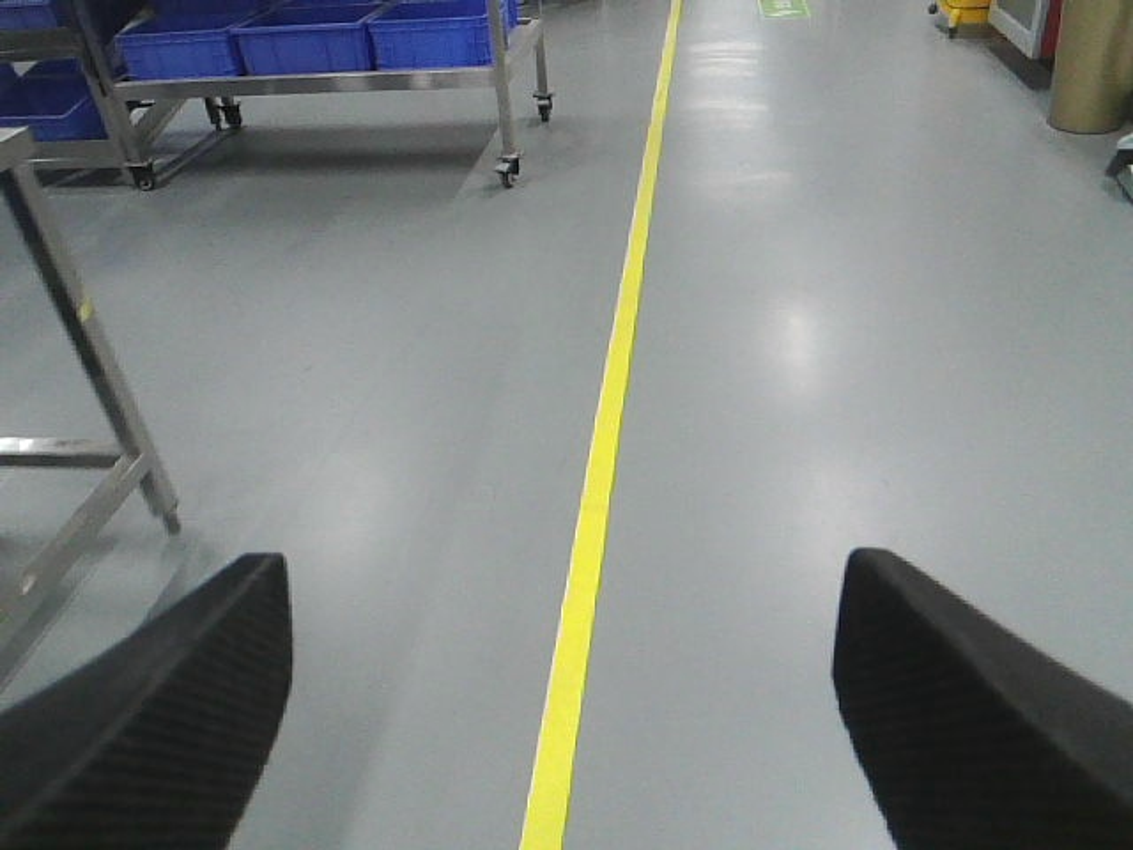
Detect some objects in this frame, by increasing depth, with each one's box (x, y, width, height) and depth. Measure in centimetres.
metal rack cart: [0, 129, 179, 517]; 165.5 cm
blue plastic bin: [234, 5, 141, 69]; 307.1 cm
brown cylindrical bin: [1048, 0, 85, 133]; 313.3 cm
blue plastic bin: [117, 12, 131, 68]; 318.0 cm
blue plastic bin: [25, 58, 58, 20]; 362.5 cm
metal rack cart: [0, 0, 552, 191]; 369.6 cm

